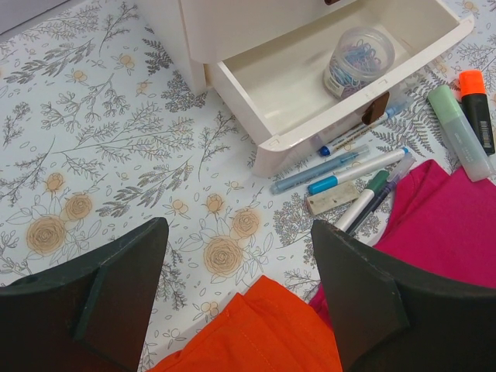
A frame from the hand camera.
The overall length of the highlighter at (473, 156) works out to 4.6in.
The picture puts the drawer at (271, 84) at a depth of 14.3in.
Comparing the orange cloth at (266, 329) and the magenta cloth at (439, 228), the smaller distance from the camera belongs to the orange cloth.
